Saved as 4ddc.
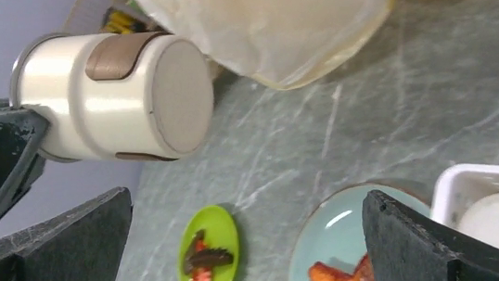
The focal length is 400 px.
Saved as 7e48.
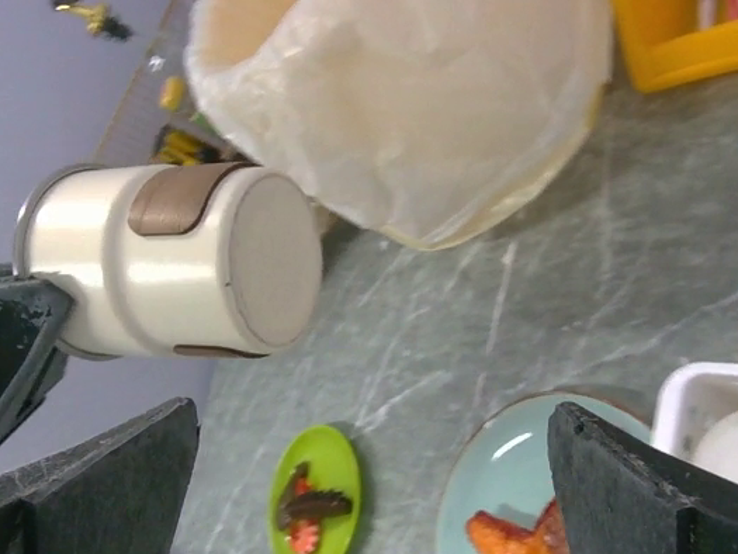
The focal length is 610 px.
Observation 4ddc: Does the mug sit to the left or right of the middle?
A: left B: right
A
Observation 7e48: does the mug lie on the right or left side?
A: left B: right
A
